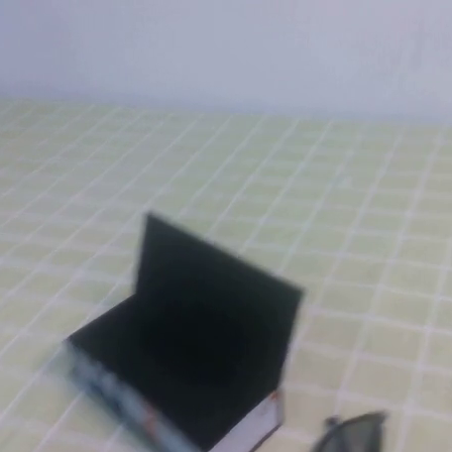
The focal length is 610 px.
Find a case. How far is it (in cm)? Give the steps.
Location: (193, 348)
Edges: (138, 437), (249, 264)
Apparent span = √((249 - 138)² + (437 - 264)²) = 206 px
Physical span ≈ 14.9 cm
Depth = focal length · physical span / apparent span = 610 · 14.9 / 206 = 44.1 cm
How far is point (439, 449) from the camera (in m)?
0.411
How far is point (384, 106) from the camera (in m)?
0.813
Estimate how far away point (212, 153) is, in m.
0.808
